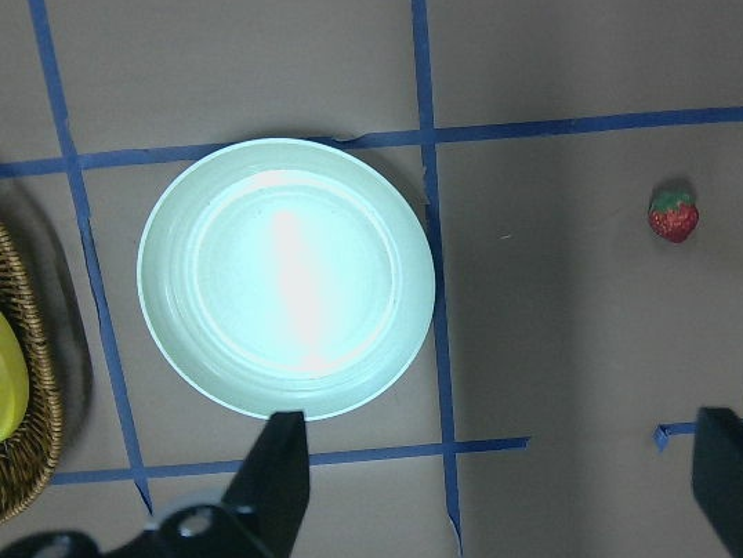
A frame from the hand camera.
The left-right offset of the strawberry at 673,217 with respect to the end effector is 0.128 meters to the right.
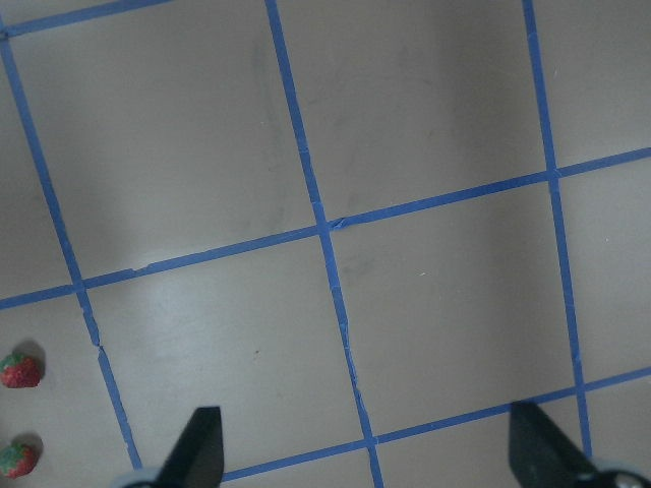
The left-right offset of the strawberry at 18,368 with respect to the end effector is 0.304 meters to the left.
